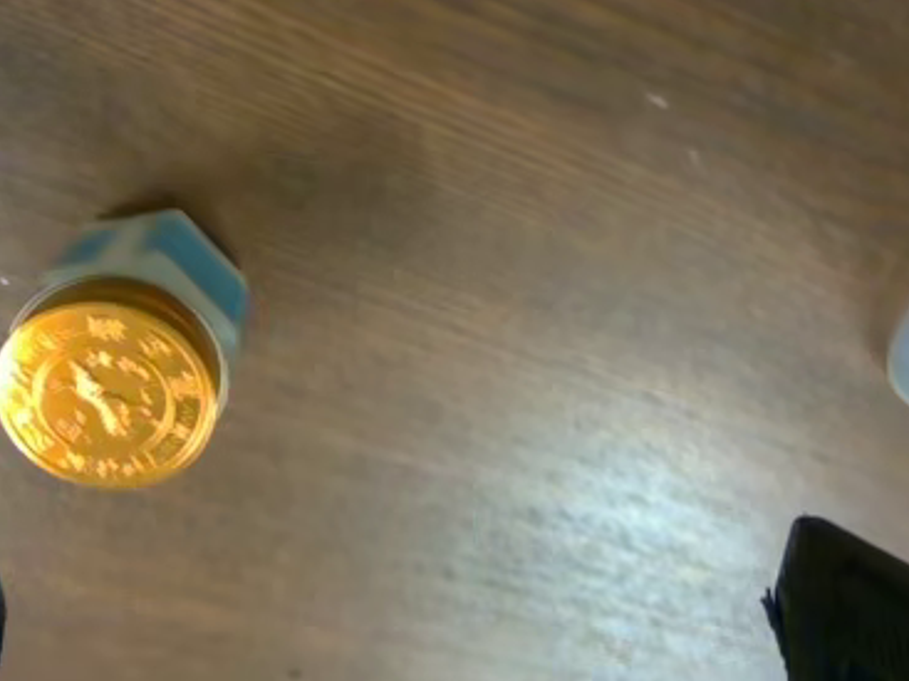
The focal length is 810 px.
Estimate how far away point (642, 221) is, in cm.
19.5
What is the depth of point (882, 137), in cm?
19.4
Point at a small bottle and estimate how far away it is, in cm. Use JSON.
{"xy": [110, 375], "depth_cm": 13.9}
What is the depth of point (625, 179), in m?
0.19
